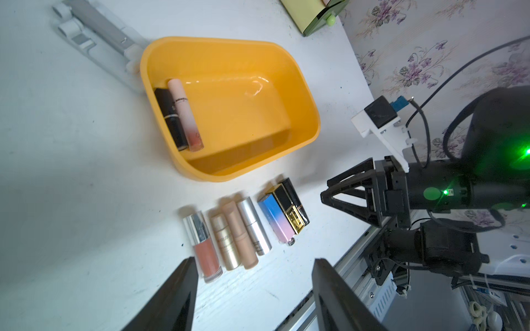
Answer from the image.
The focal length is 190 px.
<question>Under 60 mm from my fingertips to the coral gloss tube? Answer yes or no.</question>
<answer>No.</answer>
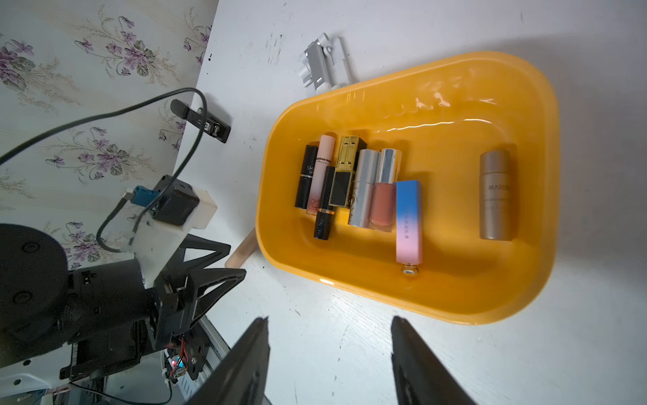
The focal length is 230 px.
<question>Under 400 mm from my fingertips to the orange storage box located at <449, 157>? Answer yes or no.</question>
<answer>Yes.</answer>
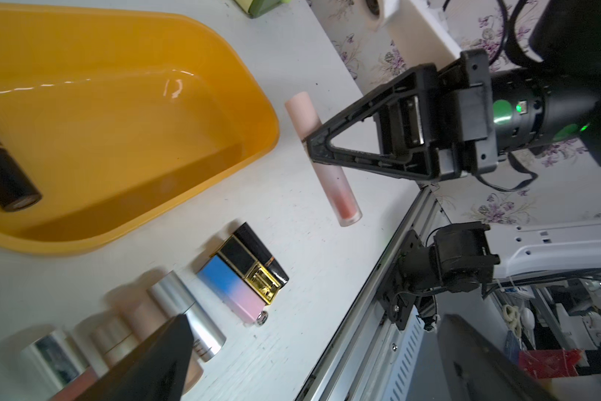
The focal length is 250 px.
<question>Under 410 mm from my fingertips to the orange-yellow storage box located at <127, 18>? Answer yes or no.</question>
<answer>Yes.</answer>
